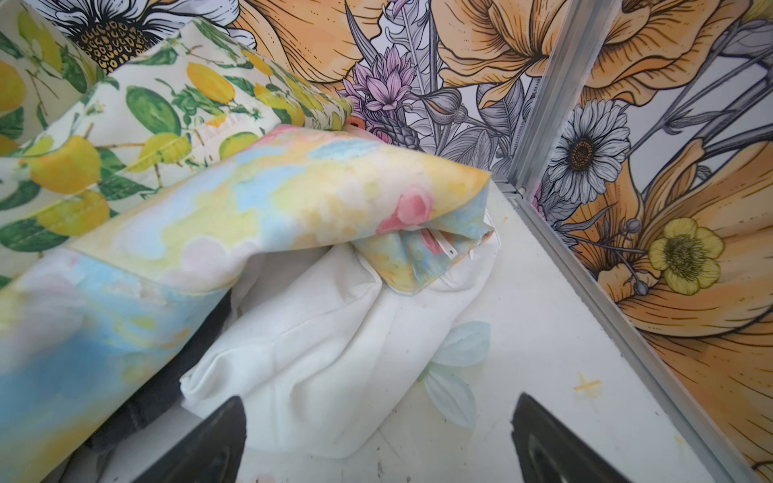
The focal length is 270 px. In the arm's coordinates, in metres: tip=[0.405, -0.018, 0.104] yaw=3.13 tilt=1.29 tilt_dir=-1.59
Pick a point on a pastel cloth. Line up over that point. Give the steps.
Pastel cloth: pixel (106, 307)
Going straight down, the gripper lands at: (372, 476)
Gap right in the picture: about -0.086 m
Gap up in the picture: about 0.018 m
Picture right, in the arm's axes = (cos(yaw), sin(yaw)) = (cos(3.13), sin(3.13)) = (-1.000, 0.012)
Picture up, in the arm's axes = (-sin(yaw), cos(yaw)) = (-0.012, -1.000)
Move = gap right * picture right + gap up * picture up = -0.086 * (-1.000, 0.012) + 0.018 * (-0.012, -1.000) = (0.086, -0.019) m
Goal = tip + move = (0.405, -0.018) + (0.086, -0.019) = (0.491, -0.037) m
Distance to move = sqrt(0.086^2 + (-0.019)^2) = 0.088 m
Lined up before the move (within 0.02 m)? 0.088 >= 0.02, so no
